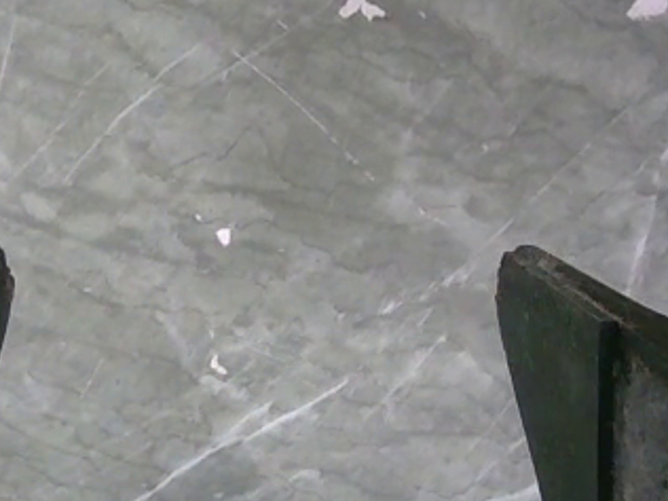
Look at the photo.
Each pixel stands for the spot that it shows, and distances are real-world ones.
Operator: Tell me the distance between point [485, 36] and point [91, 324]. A rough figure will do.
Robot: approximately 5 inches
Operator: By what amount is point [49, 155] deeper than point [559, 449]? A rough figure will do.
Robot: approximately 3 inches
Operator: Can you tell how far point [485, 36] is from the camera? A rough figure will do.
Robot: approximately 8 inches
Operator: In this picture, how far from the camera is point [301, 68]? A rough figure will do.
Robot: approximately 8 inches
Operator: Give the depth of point [91, 324] relative to the camera. A rough figure will do.
Robot: approximately 9 inches
Operator: how far point [49, 155] from point [514, 212]
A rough figure will do.
Robot: approximately 5 inches
